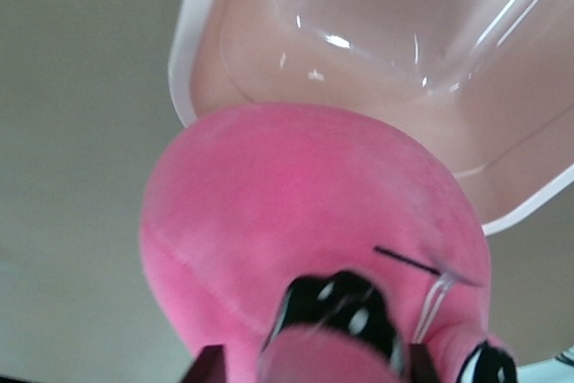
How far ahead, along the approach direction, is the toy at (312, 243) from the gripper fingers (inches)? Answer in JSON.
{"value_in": 1.0}

